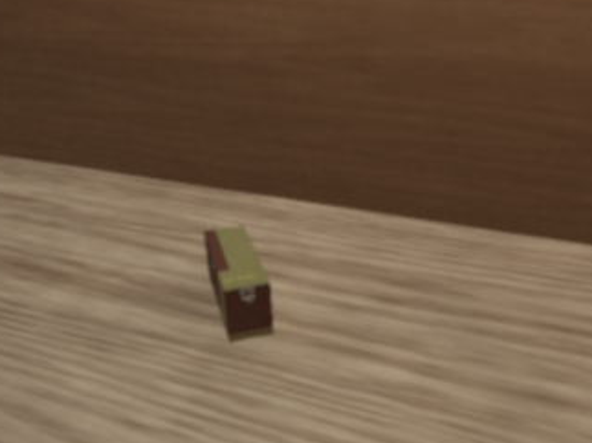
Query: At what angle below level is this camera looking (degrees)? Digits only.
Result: 26
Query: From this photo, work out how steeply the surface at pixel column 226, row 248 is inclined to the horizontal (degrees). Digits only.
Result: 0
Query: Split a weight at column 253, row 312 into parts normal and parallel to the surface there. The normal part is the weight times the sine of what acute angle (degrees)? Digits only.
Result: 0
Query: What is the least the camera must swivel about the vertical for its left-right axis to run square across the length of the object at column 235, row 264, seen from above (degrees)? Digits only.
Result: 15
